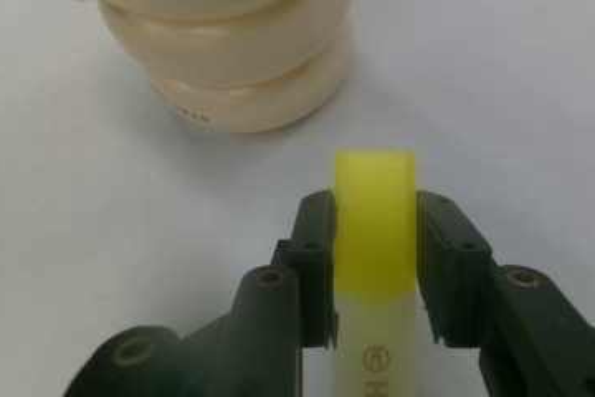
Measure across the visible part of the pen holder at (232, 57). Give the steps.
True span ≈ 8.7 cm
Edges: (144, 66), (347, 66)
Apparent span = 347 - 144 = 203 px
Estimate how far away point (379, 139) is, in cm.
17.4
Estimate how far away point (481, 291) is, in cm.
7.2
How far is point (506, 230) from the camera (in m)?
0.15
